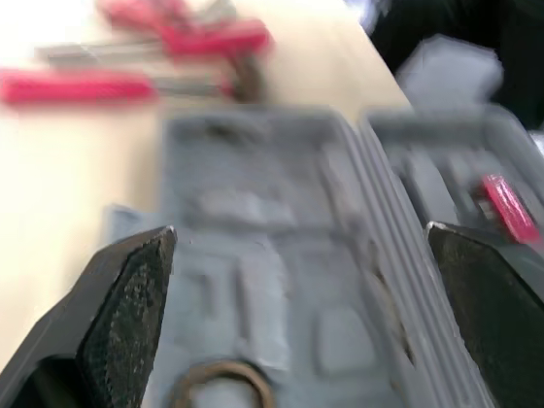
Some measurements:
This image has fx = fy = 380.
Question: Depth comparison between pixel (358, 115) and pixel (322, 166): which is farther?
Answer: pixel (358, 115)

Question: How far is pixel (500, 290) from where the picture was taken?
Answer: approx. 7.2 cm

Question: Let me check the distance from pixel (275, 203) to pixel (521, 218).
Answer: approx. 13.8 cm

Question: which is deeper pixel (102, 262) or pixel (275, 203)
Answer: pixel (275, 203)

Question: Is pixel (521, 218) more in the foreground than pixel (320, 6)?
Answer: yes

